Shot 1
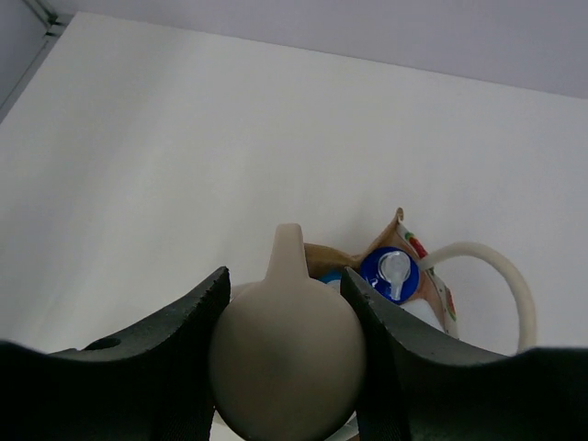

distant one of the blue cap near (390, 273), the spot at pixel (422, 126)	the spot at pixel (422, 126)
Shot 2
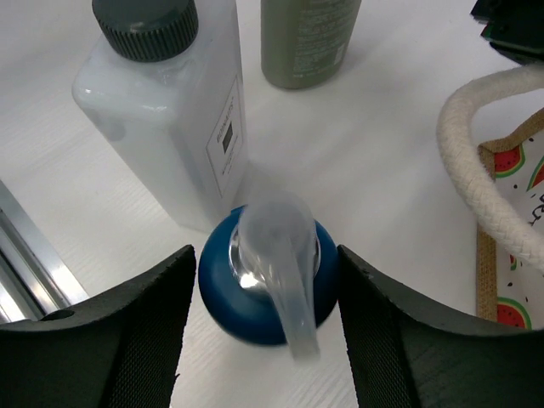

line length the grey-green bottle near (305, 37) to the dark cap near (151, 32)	0.18 meters
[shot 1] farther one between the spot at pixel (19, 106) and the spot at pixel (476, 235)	the spot at pixel (19, 106)
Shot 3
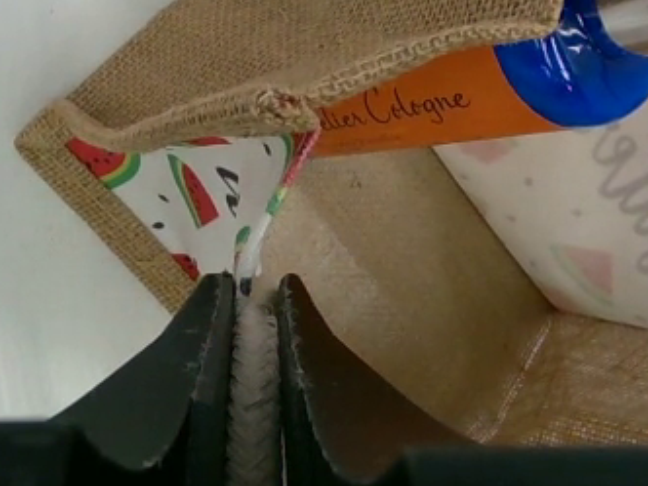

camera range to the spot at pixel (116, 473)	0.04 meters
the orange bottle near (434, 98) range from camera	0.20 meters
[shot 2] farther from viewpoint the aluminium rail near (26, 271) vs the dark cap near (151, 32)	the aluminium rail
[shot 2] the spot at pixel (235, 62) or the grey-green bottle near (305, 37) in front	the spot at pixel (235, 62)
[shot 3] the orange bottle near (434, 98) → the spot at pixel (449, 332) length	0.16 meters
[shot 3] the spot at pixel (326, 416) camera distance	0.08 meters
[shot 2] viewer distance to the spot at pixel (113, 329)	0.07 meters
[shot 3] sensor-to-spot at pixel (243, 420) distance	0.11 meters
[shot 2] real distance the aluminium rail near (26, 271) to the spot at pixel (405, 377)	0.29 meters
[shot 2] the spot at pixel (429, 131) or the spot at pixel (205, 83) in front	the spot at pixel (205, 83)
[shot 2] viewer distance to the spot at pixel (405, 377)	0.07 meters
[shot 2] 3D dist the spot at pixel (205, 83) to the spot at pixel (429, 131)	0.25 meters
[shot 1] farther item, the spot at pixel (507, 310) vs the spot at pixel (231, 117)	the spot at pixel (231, 117)
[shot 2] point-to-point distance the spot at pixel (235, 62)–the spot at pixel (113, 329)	0.14 meters
